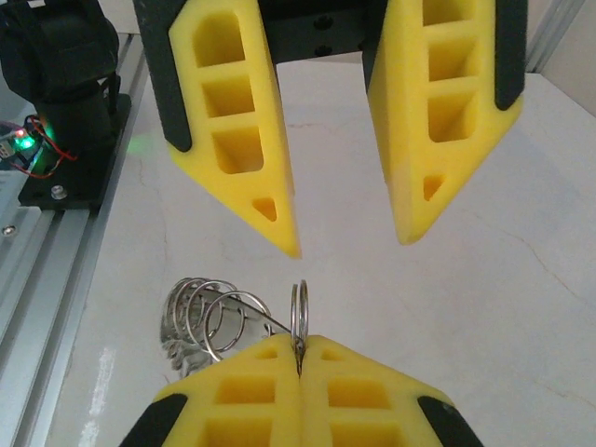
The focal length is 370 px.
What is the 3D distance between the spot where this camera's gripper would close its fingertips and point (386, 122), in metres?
0.068

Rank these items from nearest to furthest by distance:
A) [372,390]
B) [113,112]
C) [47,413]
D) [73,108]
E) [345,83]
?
[372,390] < [47,413] < [73,108] < [113,112] < [345,83]

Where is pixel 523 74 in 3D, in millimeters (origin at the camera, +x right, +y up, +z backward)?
(49, 32, -79)

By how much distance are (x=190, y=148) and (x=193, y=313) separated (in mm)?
210

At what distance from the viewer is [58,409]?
0.224 meters

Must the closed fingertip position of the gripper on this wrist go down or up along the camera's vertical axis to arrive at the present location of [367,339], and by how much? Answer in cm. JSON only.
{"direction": "down", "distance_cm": 5.5}

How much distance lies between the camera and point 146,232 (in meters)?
0.324

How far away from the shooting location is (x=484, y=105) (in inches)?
3.15

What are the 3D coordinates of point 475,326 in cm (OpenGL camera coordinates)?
(14.7, -8.5, -29.8)

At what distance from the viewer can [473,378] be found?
268 millimetres

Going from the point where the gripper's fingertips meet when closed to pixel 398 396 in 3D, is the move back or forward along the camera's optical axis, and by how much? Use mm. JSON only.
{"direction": "back", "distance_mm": 31}

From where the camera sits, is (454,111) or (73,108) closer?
(454,111)

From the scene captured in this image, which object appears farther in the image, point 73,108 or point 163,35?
point 73,108

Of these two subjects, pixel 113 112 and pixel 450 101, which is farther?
pixel 113 112

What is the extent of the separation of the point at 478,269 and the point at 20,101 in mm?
548

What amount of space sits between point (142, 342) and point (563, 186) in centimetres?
49.7

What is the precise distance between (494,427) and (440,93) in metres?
0.258

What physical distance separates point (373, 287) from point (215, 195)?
0.250 meters

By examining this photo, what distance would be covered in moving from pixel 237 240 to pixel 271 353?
0.254 metres

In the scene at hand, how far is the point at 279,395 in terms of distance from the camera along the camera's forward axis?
64mm

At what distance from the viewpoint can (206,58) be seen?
0.277ft

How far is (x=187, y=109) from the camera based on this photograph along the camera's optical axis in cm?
8.2

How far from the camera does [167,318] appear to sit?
0.266 meters

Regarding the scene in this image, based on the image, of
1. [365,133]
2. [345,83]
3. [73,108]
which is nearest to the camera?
[73,108]

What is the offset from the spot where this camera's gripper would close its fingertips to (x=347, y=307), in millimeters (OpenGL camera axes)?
(40, -35, -202)

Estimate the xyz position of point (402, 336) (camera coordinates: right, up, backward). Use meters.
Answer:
(0.083, -0.088, -0.284)

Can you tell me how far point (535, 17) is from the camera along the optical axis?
2.211ft
